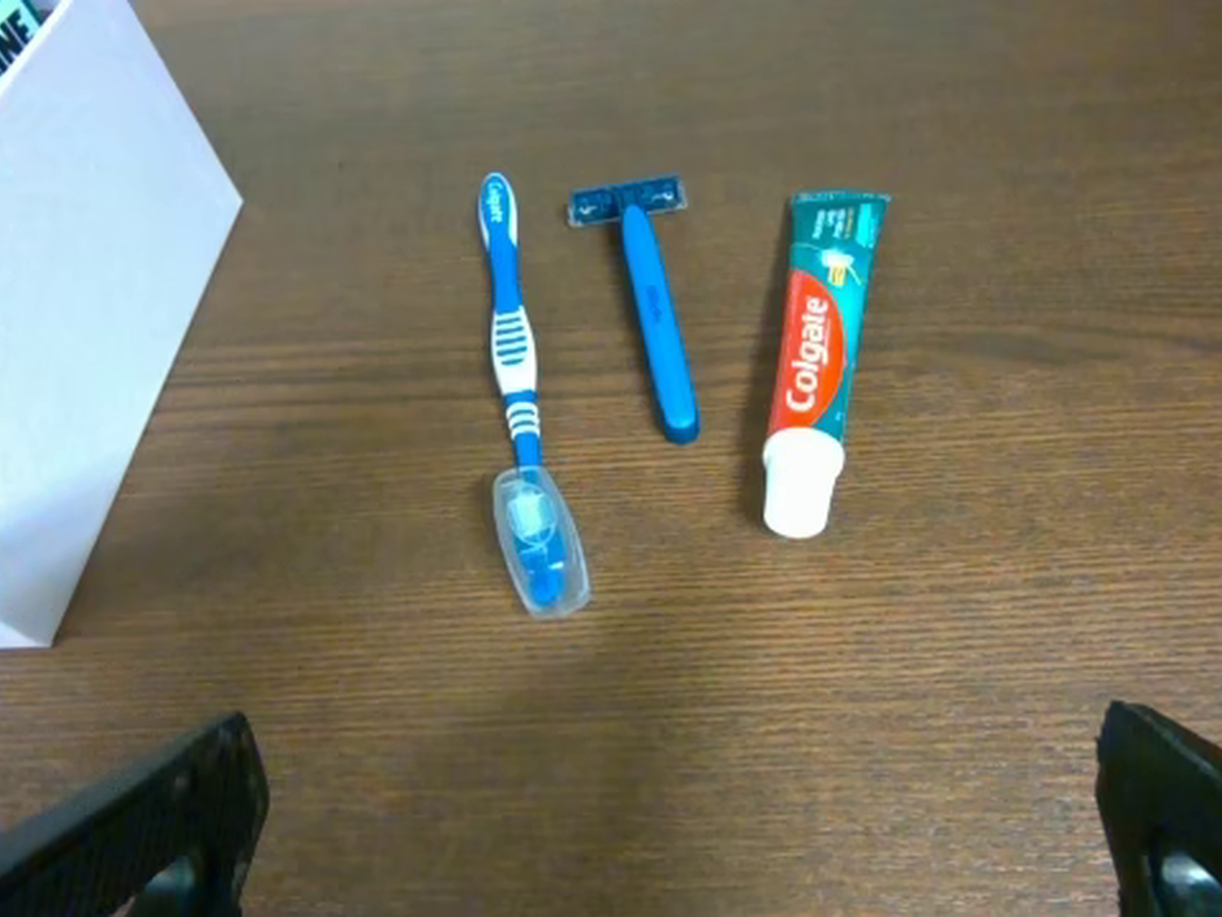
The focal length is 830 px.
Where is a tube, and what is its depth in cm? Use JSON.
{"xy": [836, 215], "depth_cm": 28.3}
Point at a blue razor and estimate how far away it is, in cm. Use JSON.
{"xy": [655, 194], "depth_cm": 30.3}
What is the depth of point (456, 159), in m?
0.338
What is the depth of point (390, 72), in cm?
38.2
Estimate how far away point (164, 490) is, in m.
0.251
